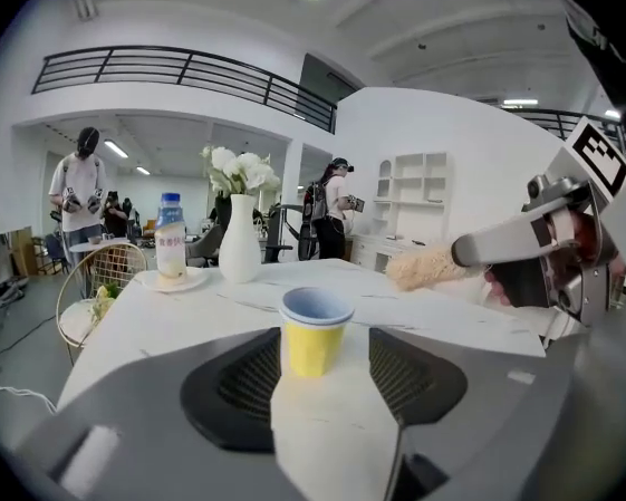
What depth would a depth sensor at the camera report for point column 461, row 240?
103 millimetres
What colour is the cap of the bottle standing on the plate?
Blue
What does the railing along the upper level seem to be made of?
It seems to be made of black-painted metal.
The cup near column 314, row 331 and point column 294, row 184: which of them is farther from the lens?
Point column 294, row 184
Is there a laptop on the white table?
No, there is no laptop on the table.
